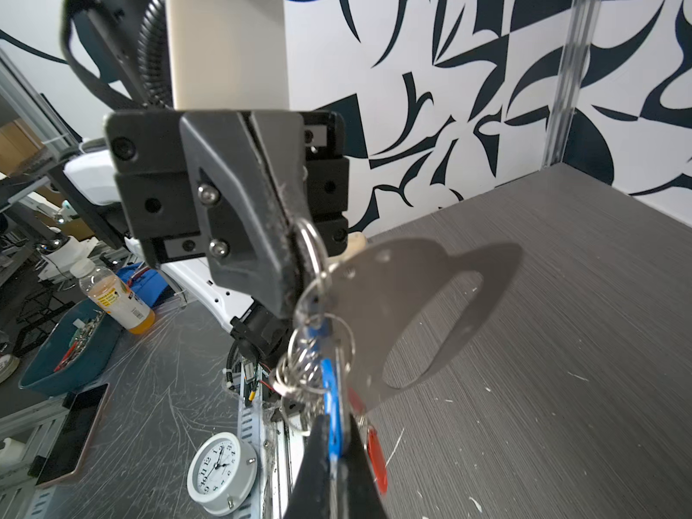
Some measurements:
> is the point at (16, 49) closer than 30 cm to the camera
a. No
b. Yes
a.
